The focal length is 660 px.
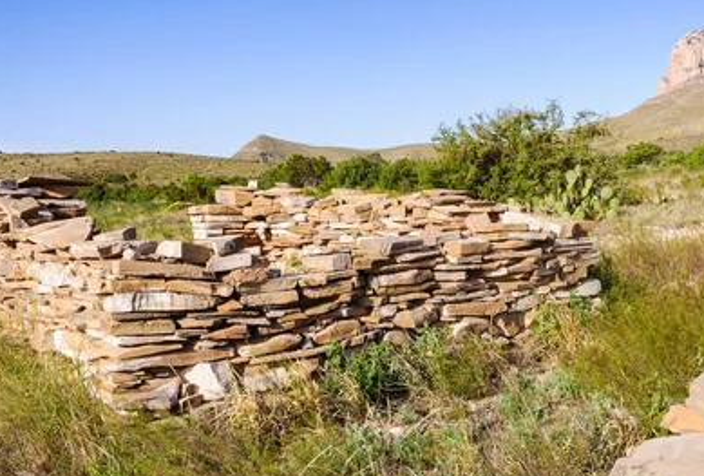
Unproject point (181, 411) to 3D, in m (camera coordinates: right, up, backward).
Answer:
(-1.04, -1.07, -4.16)

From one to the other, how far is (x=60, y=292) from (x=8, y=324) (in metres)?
1.43

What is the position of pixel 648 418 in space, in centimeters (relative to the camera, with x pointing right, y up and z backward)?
(157, -96, -334)

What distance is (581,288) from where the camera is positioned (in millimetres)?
5788

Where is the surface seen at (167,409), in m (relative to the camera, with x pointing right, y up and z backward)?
(-1.10, -1.04, -4.09)

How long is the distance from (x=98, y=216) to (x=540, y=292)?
16249mm

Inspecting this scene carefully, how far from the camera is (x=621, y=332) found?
15.6ft

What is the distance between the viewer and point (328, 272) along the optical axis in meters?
4.75

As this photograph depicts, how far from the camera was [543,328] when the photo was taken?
17.9 ft

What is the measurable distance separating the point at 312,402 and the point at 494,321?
6.46 ft

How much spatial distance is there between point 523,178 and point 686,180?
7.41 meters

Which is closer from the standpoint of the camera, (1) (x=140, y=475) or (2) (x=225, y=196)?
(1) (x=140, y=475)

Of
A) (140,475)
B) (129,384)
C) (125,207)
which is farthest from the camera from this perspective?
(125,207)

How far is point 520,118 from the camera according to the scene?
49.0ft

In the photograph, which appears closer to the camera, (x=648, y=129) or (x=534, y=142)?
(x=534, y=142)

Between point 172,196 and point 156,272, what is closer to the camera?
point 156,272

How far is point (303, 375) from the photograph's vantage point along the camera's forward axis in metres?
4.32

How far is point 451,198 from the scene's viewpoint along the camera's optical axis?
752cm

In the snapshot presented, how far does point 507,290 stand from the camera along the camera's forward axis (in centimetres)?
557

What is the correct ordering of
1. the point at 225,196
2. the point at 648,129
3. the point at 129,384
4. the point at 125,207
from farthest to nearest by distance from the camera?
the point at 648,129, the point at 125,207, the point at 225,196, the point at 129,384

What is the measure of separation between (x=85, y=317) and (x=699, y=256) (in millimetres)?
5283

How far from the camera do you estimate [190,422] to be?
156 inches

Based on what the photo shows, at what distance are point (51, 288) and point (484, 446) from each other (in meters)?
3.42
